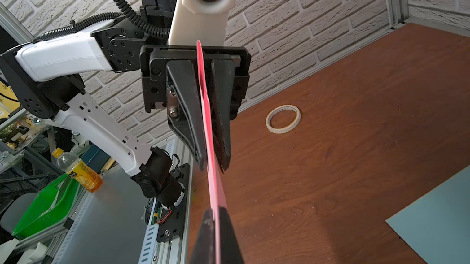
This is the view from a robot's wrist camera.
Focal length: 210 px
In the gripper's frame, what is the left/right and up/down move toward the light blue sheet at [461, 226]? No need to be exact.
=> 0.30 m right, 0.15 m down
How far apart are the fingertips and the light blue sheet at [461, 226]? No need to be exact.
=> 0.35 m
